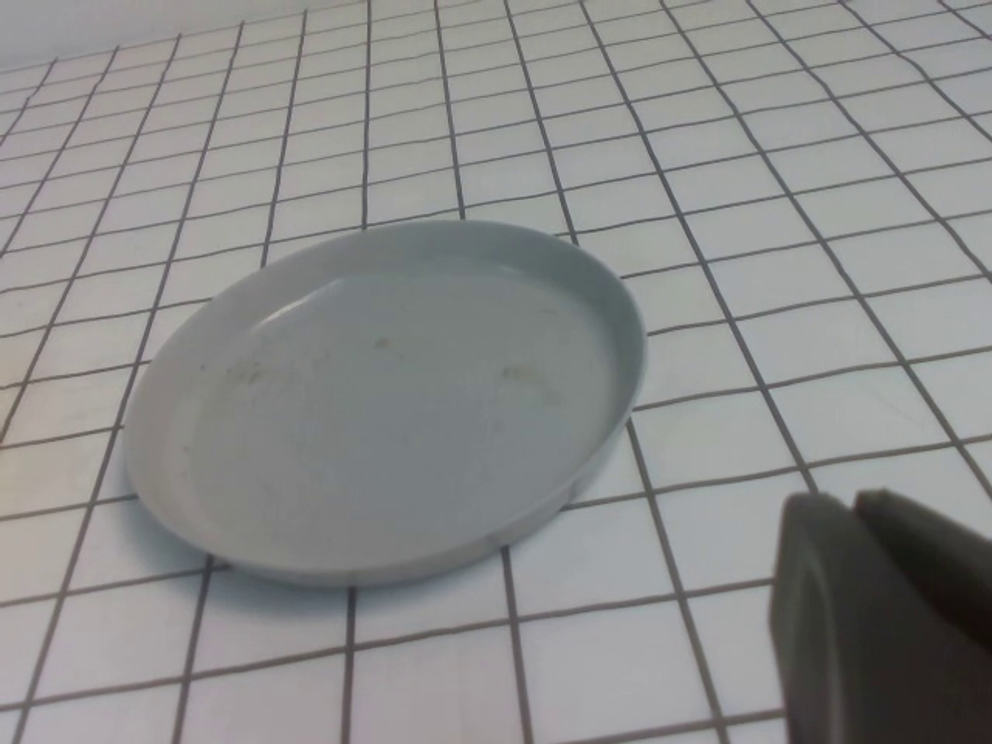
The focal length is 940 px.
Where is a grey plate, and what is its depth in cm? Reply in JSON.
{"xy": [388, 403], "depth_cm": 37.0}
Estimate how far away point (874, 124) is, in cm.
47.6
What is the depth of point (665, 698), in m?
0.26
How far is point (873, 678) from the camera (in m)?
0.07
